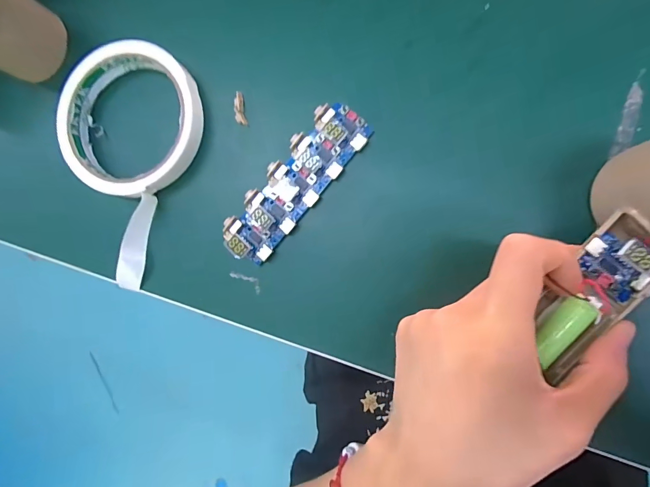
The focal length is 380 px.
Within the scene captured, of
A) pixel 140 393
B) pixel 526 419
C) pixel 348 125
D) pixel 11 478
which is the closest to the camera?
pixel 526 419

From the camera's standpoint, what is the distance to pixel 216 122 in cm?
24.6

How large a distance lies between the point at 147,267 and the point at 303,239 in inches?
4.06

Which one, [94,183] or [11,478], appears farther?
[11,478]

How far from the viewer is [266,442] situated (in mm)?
1315

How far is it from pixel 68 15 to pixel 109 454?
140.6cm

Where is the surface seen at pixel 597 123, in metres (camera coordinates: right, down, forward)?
(0.153, -0.068, 0.213)

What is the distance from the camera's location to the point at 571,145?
219mm

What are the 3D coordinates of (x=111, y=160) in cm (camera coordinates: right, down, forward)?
(-15.2, -5.9, 27.0)

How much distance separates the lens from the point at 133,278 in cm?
24.3

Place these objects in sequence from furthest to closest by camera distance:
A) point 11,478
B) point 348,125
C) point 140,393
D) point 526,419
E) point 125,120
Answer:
point 140,393 > point 11,478 > point 125,120 > point 348,125 > point 526,419

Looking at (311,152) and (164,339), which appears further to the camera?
(164,339)

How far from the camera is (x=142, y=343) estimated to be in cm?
130.4

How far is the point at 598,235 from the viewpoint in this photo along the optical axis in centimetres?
17.7

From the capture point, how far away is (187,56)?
24.4 centimetres

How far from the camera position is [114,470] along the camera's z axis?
1.222 metres

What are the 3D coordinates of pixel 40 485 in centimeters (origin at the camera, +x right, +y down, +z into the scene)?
(-83.2, 70.7, 110.2)

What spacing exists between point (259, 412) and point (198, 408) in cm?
20.8

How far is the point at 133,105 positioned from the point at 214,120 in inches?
3.02

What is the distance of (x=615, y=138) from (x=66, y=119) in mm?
326

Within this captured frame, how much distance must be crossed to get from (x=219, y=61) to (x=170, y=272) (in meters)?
0.142

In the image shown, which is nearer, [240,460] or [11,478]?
[11,478]

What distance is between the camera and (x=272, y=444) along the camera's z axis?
4.334 feet
